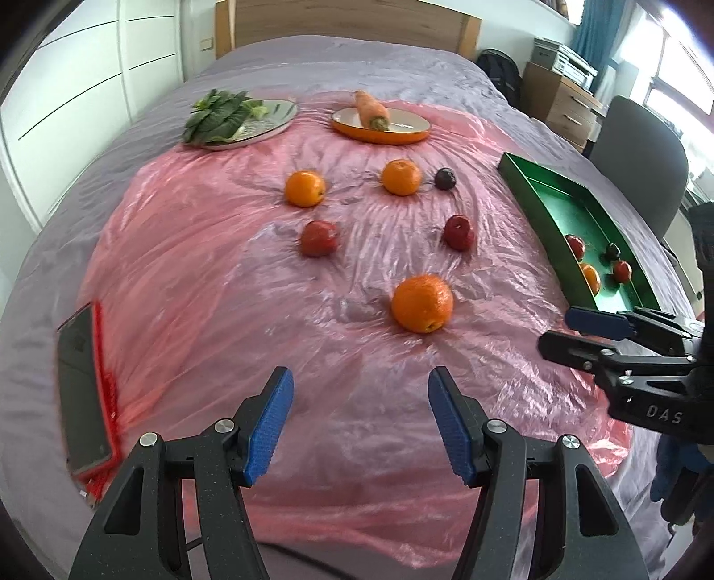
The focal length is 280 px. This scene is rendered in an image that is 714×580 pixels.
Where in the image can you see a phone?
(83, 393)

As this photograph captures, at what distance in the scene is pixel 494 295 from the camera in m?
0.210

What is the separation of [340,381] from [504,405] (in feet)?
0.374

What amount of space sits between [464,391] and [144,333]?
0.236 metres

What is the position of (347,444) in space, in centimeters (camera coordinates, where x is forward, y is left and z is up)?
(14.4, 0.6, -8.2)

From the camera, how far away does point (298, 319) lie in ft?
0.606

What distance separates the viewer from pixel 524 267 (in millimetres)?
235

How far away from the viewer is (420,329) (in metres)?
0.188

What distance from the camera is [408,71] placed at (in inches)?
31.77

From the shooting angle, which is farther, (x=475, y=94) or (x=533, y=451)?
(x=475, y=94)

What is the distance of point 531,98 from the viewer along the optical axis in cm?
116.3

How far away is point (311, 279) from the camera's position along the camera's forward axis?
0.675 ft

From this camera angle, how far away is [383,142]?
0.363 m

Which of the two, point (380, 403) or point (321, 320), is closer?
point (380, 403)

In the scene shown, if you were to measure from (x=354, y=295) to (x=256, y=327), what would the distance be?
74mm

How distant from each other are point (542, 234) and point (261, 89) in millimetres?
693

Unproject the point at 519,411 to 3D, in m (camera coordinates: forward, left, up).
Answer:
(0.158, -0.113, -0.077)
